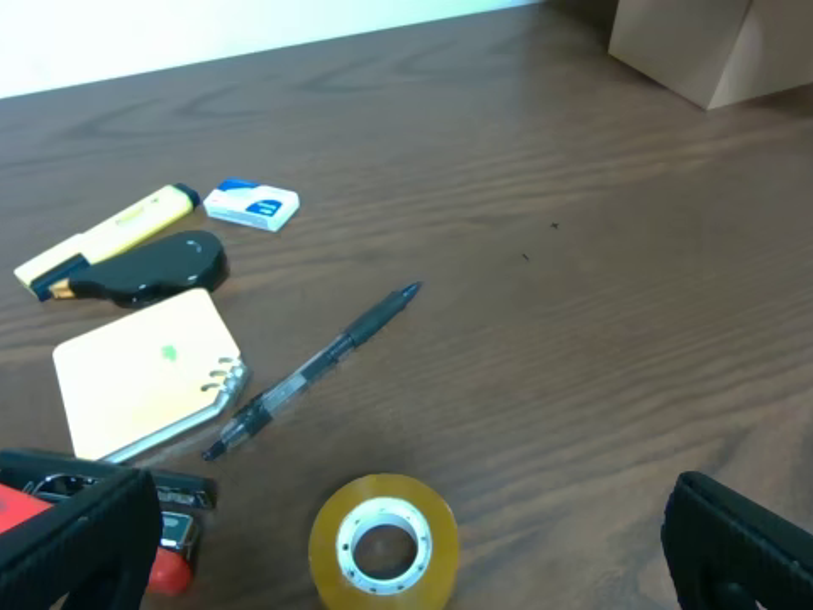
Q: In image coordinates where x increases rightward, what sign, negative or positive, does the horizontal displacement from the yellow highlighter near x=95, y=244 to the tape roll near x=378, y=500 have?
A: positive
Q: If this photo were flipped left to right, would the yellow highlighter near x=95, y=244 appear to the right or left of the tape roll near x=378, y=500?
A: right
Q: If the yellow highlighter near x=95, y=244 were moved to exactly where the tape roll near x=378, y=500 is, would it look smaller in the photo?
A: no
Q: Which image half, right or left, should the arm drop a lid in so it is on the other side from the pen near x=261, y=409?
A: right
